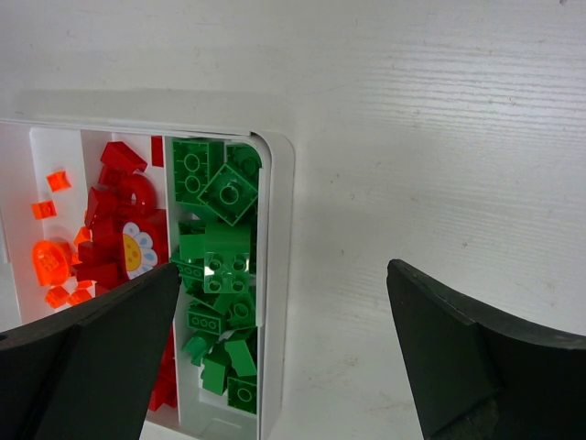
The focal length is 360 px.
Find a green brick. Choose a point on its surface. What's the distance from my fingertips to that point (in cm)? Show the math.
Where the fingertips would meet: pixel (282, 269), depth ~ 14.9 cm
Green brick: pixel (229, 194), depth ~ 25.5 cm
Ahead = object depth - fingertip depth = 25.5 - 14.9 = 10.6 cm
Right of the fingertips ~ -4.1 cm
Down from the fingertips ~ -3.9 cm
Distance = sqrt(ahead**2 + right**2 + down**2) = sqrt(10.6**2 + (-4.1)**2 + (-3.9)**2) = 12.0 cm
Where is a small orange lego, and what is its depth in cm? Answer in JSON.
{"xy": [58, 181], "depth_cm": 33.9}
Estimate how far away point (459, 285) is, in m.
0.260
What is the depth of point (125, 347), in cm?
10.3
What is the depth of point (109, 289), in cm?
30.6
